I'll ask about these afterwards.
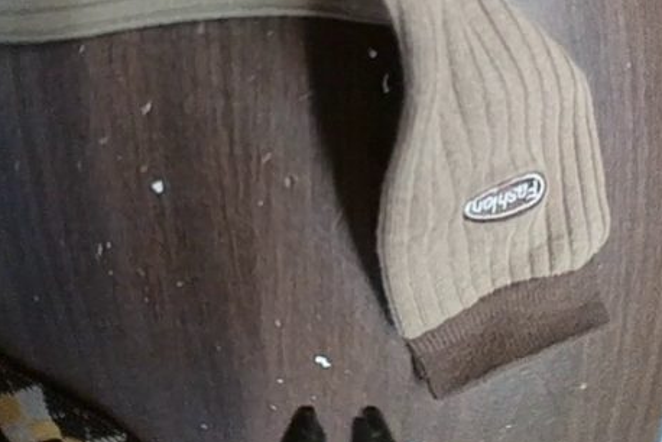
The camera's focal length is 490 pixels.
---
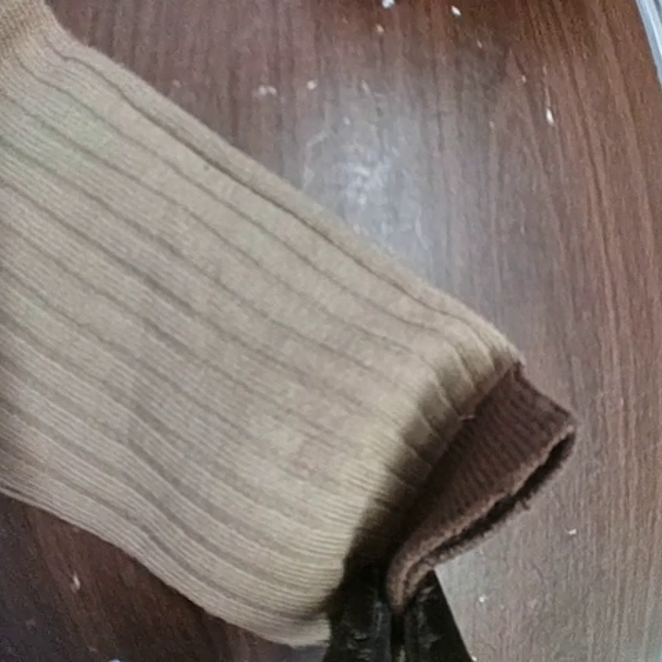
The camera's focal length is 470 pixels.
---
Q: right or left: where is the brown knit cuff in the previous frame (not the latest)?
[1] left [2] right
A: [2] right
